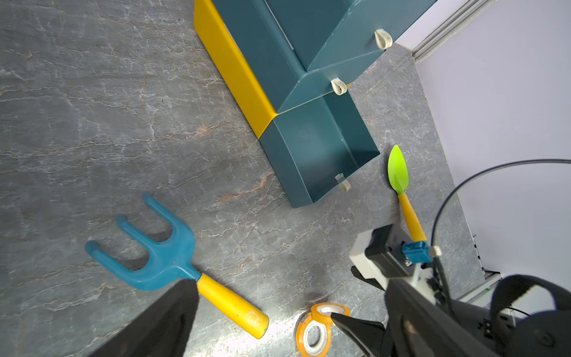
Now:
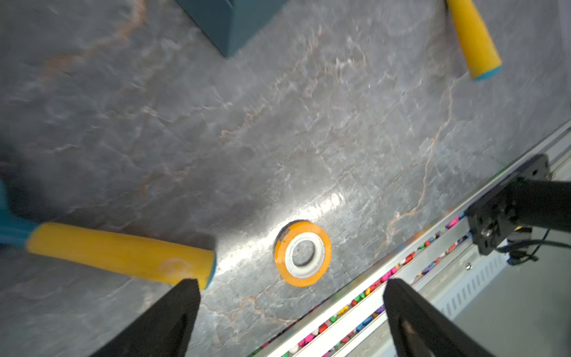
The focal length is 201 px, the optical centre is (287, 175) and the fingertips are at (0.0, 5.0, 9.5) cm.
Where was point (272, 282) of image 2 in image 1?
[289, 352]
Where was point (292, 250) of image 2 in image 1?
[307, 331]
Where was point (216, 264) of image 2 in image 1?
[268, 324]
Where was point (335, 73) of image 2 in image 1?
[341, 224]
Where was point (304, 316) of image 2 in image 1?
out of view
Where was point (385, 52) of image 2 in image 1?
[367, 218]
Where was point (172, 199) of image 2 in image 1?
[251, 276]
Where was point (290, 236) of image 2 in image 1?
[308, 320]
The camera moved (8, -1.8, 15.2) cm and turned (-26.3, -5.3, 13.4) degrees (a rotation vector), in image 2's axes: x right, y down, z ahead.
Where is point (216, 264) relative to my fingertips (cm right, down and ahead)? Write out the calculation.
In image 1: (268, 324)
Lens distortion: small
Corrected for the turn = (268, 324) rotated by (26.3, 5.3, -13.4) degrees = (308, 210)
Shift in x = 308 − 216 = 92 px
Pixels from centre = 308 − 287 = 21 px
Depth = (focal length × move right − pixels from centre × move ahead) / shift = (201 × 8 − 21 × 15.2) / 92 = (1608 − 319.2) / 92 = 1288.8 / 92 = 14.0 cm
Right of the camera ≈ -5.0 cm
Down from the camera ≈ 5.8 cm
Offset = (right, down, depth) − fingertips = (-5.0, 5.8, 14.0) − (0.0, 5.0, 9.5) = (-5.0, 0.8, 4.5) cm
Between the fingers? no
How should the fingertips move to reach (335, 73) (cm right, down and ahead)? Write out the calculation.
In image 1: (341, 224)
Lens distortion: small, but non-square pixels can throw off triangulation
Estimated depth ≈ 19.2 cm
Right of the camera ≈ 4.6 cm
Down from the camera ≈ -9.2 cm
Offset = (right, down, depth) − fingertips = (4.6, -9.2, 19.2) − (0.0, 5.0, 9.5) = (4.6, -14.2, 9.7) cm
Between the fingers? no
